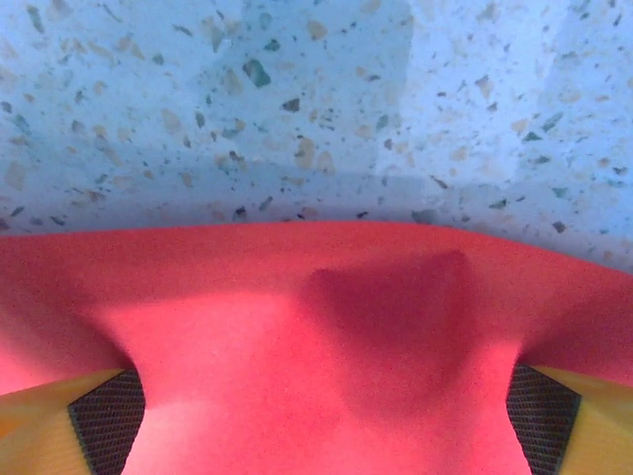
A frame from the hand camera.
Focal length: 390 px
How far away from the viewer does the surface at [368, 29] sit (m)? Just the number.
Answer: 0.062
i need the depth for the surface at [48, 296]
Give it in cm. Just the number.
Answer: 7.8
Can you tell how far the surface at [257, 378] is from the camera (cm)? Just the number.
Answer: 8.8
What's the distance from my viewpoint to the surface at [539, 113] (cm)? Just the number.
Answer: 6.8
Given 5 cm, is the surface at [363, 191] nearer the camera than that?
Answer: nope
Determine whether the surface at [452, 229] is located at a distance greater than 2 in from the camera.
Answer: yep
